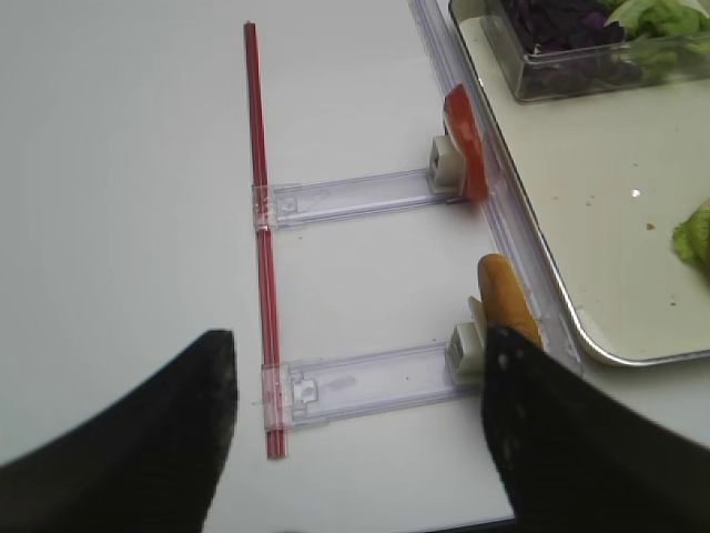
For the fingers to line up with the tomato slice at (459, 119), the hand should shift 71 millimeters right.
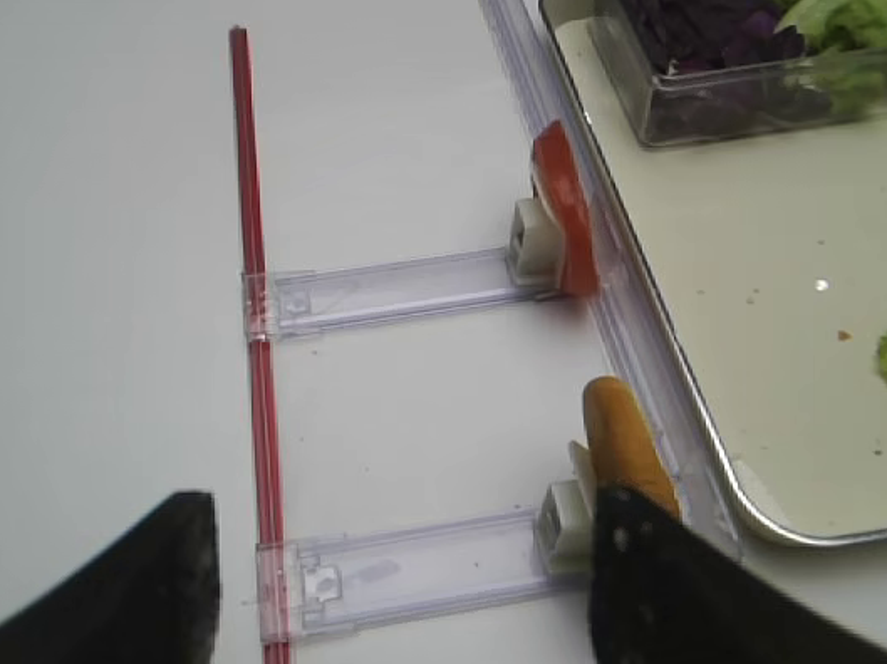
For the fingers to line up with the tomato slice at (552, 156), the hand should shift 71 millimeters right.
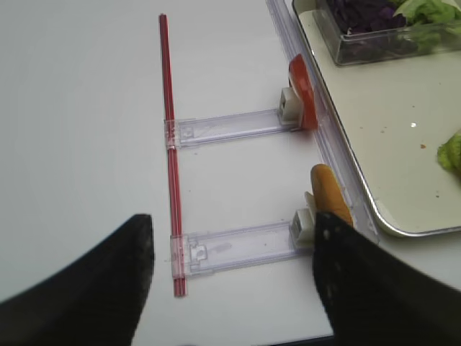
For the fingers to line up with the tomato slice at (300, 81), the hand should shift 72 millimeters right.
